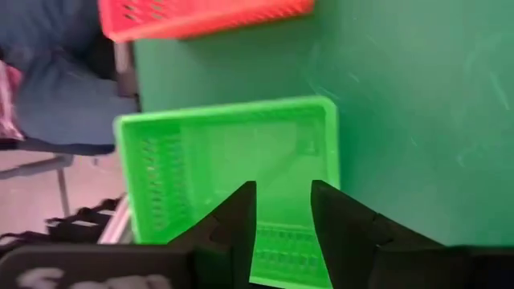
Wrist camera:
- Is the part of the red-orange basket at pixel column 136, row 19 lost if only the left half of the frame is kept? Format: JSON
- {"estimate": "no"}
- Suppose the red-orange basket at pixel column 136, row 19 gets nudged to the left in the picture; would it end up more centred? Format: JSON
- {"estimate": "no"}
